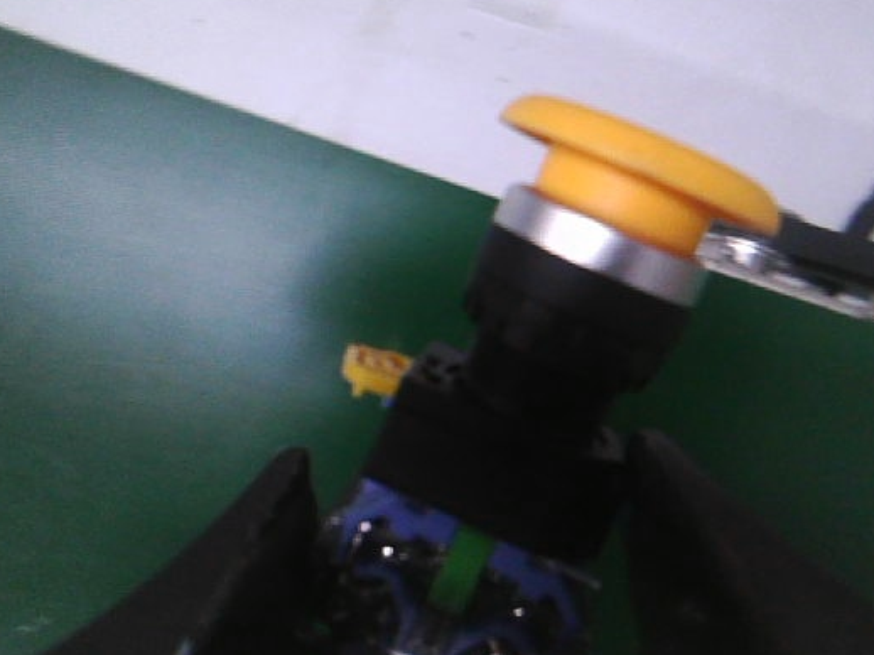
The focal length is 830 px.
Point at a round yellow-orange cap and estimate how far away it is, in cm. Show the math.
Pixel: (626, 176)
Edges: (615, 227), (657, 133)
Size in pixels = sqrt((657 - 615)^2 + (227 - 133)^2) = 103 px
Physical size: about 1.2 cm
Distance = focal length * physical size / size in pixels = 830 * 1.2 / 103 = 9.7 cm
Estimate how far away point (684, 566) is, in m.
0.090
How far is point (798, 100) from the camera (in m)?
0.290
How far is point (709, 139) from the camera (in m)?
0.286
